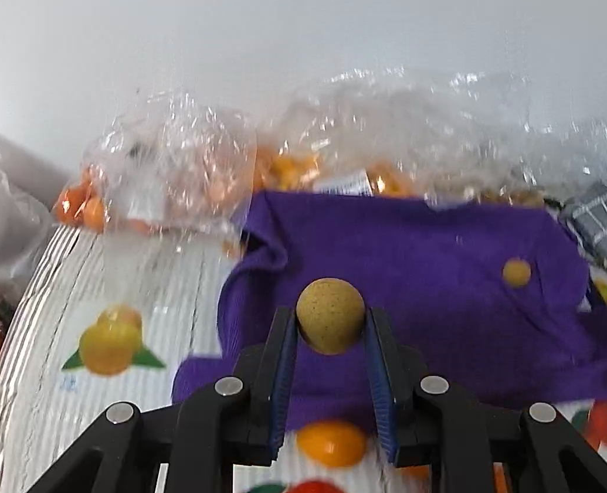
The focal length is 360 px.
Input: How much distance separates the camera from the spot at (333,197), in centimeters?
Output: 33.9 centimeters.
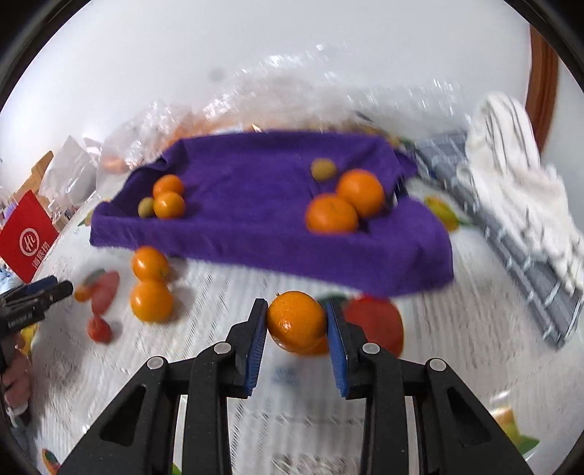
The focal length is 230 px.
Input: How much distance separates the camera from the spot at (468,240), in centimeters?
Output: 18.3 centimeters.
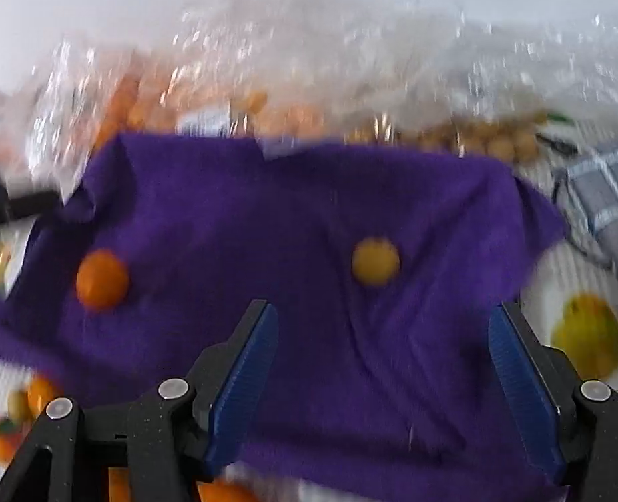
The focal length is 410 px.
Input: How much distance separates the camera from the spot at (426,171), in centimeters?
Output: 26.2 centimeters.
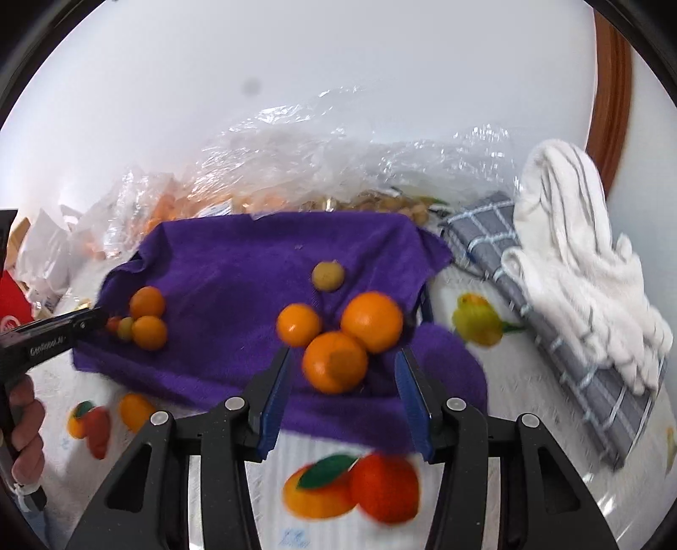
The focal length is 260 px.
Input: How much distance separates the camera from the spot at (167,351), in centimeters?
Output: 18.7 centimeters.
